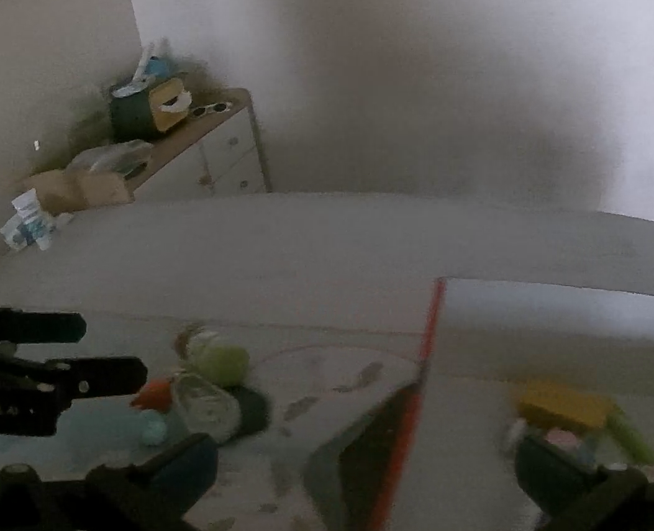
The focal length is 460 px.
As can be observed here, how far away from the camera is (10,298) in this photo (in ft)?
2.174

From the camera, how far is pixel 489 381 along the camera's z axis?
0.363 m

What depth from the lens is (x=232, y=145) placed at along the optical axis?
1.243 m

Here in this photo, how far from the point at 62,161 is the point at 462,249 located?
0.934 m

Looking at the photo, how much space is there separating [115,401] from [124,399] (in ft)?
0.041

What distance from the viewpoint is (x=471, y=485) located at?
0.288 m

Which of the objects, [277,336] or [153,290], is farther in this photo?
[153,290]

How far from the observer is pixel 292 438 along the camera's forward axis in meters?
0.358

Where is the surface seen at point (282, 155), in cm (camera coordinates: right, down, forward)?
(-13.9, -34.3, 140.5)

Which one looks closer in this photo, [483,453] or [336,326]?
[483,453]

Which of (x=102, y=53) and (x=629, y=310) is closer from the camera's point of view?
(x=629, y=310)

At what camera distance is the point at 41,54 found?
36.12 inches

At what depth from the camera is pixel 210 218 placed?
0.717 metres

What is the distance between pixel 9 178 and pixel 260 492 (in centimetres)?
95.6

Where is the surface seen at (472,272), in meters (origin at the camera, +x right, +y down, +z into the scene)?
(0.161, 0.005, 0.497)

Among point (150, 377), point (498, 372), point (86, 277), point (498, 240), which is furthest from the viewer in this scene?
point (86, 277)

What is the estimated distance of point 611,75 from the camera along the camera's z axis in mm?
970

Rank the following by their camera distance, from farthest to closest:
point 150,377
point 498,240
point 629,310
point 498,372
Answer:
point 498,240, point 150,377, point 498,372, point 629,310

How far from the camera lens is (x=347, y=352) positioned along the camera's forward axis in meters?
0.431

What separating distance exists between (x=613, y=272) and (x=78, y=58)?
130.9cm

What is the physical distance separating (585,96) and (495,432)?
1.073 meters

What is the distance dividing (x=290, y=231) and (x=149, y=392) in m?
0.304

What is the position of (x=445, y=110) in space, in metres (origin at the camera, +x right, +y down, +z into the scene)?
(0.313, -0.433, 1.186)
